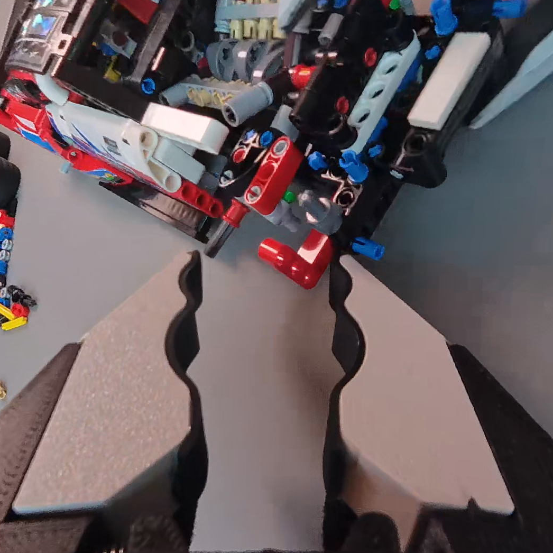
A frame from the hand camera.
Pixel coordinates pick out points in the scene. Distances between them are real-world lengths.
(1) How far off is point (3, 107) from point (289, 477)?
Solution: 261 millimetres.
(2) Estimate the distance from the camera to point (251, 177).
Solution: 140 millimetres.
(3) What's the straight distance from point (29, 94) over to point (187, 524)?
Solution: 203 millimetres.
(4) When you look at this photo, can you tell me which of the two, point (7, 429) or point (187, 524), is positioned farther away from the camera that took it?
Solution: Point (187, 524).
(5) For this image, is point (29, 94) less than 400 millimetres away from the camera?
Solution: Yes.
